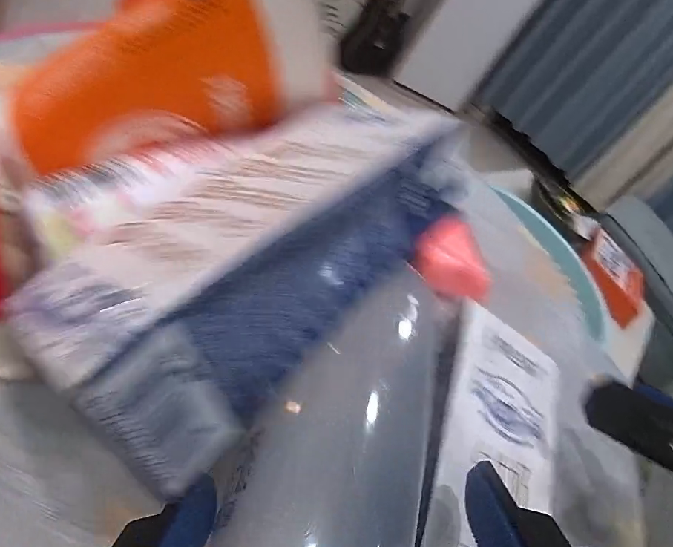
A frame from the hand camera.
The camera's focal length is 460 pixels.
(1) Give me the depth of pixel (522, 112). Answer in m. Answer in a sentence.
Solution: The camera sees pixel (522, 112) at a depth of 2.70 metres.
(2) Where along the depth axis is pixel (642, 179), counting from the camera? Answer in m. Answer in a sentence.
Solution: Pixel (642, 179) lies at roughly 2.32 metres from the camera.
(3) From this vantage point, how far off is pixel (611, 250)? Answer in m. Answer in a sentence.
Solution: From the lens, pixel (611, 250) is about 1.24 metres away.
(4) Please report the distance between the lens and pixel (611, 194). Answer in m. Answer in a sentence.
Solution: The range from the camera to pixel (611, 194) is 2.48 metres.
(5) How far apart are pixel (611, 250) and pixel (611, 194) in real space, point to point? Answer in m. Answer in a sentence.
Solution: The distance from pixel (611, 250) to pixel (611, 194) is 1.58 metres.
